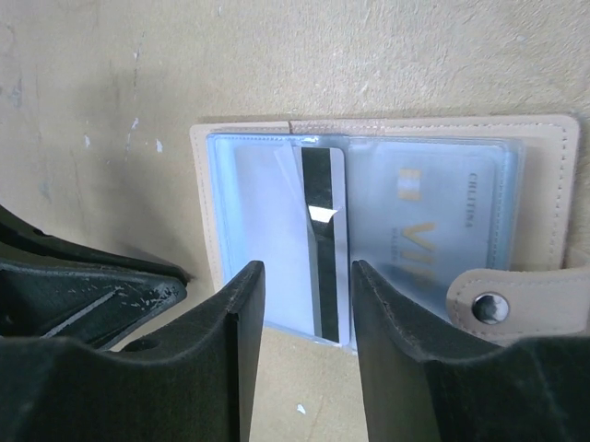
Query: Say which is more distant from the camera: the spot at pixel (78, 284) or the spot at pixel (88, 214).
Result: the spot at pixel (88, 214)
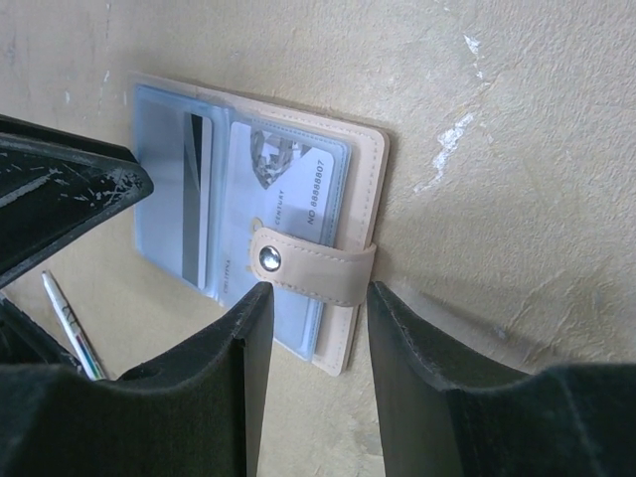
Query: Say which is more distant from the camera: the spot at pixel (282, 277) or the spot at pixel (397, 426).
Result: the spot at pixel (282, 277)
